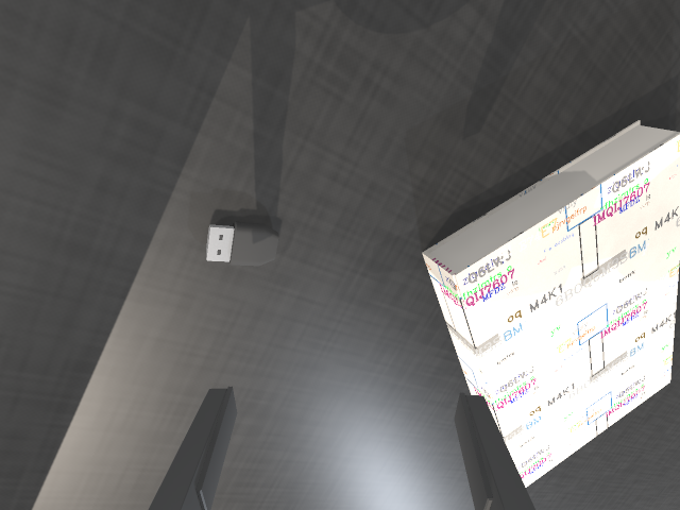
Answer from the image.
Estimate the real-world distance between the point at (661, 124) and the book seen at (568, 295).
a) 34cm
b) 11cm
c) 6cm
d) 19cm
b) 11cm
Along the optical axis, what's the offset from the point at (106, 63) to the point at (22, 455)?
a) 4cm
b) 2cm
a) 4cm
Using depth, how far is the point at (512, 366) from the point at (100, 437)?
a) 12cm
b) 21cm
b) 21cm
Tell me the distance from the camera to the book seen at (568, 295).
a) 23cm
b) 15cm
a) 23cm
If I'm looking through this camera, how far away is the point at (512, 366)?
a) 24cm
b) 42cm
a) 24cm
Where along the depth axis is the point at (100, 437), counting from the camera?
a) 19cm
b) 34cm
a) 19cm
what depth is the point at (250, 360) at
a) 20cm
b) 6cm
c) 11cm
d) 38cm
a) 20cm
